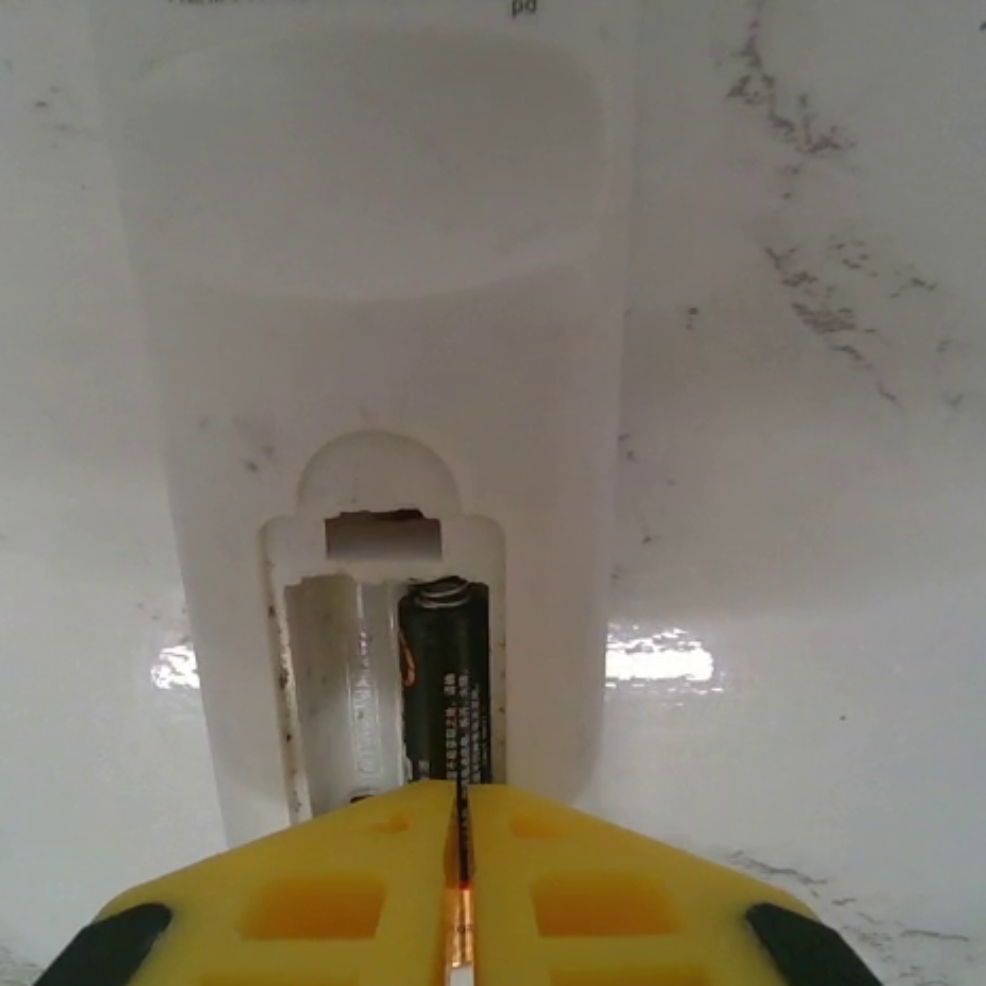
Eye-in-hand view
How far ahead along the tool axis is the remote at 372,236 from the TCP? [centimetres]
0.8 centimetres
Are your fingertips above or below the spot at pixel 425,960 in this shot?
above
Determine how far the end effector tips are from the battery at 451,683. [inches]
0.6 inches
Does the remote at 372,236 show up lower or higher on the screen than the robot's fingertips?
higher
